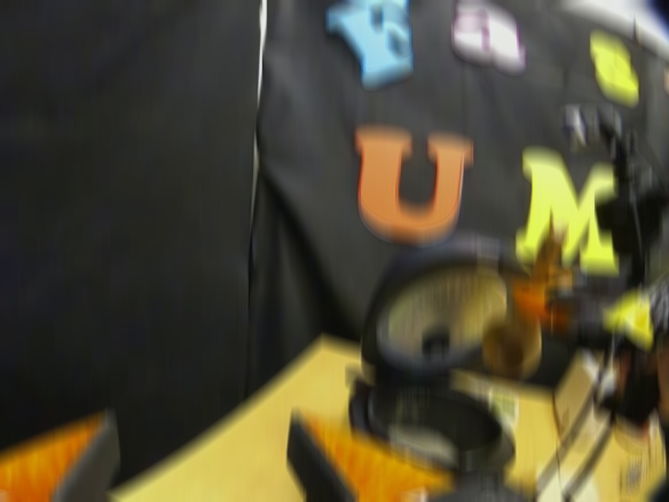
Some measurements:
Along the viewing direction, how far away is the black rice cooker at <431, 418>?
49 centimeters
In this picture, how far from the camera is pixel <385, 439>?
35 centimeters
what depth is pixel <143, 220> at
76 centimeters
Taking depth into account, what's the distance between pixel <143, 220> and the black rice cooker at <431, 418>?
76 centimeters
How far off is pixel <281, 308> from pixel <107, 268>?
53 centimeters
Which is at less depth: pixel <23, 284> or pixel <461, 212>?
pixel <23, 284>
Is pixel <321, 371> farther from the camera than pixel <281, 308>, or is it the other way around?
pixel <281, 308>
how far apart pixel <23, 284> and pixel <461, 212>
107 centimeters
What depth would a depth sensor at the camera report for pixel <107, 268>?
70 centimeters
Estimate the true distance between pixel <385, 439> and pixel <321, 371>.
42 centimeters
